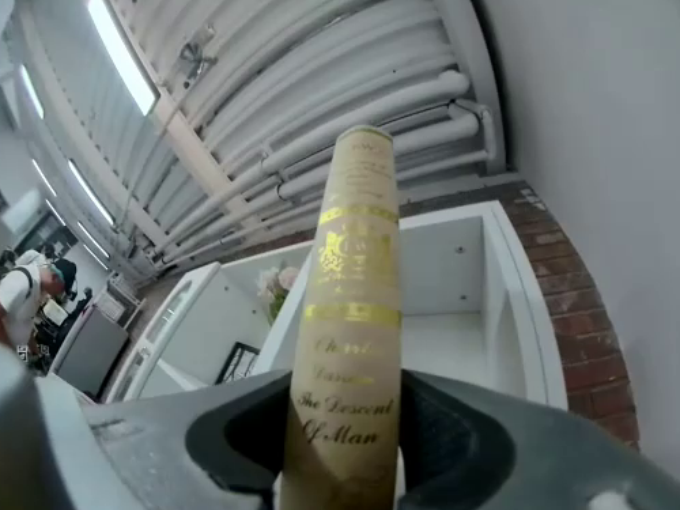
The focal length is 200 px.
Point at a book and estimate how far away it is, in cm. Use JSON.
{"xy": [350, 355], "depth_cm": 8.2}
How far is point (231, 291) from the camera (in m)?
0.615
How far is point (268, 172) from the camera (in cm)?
100.7
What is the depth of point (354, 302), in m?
0.091
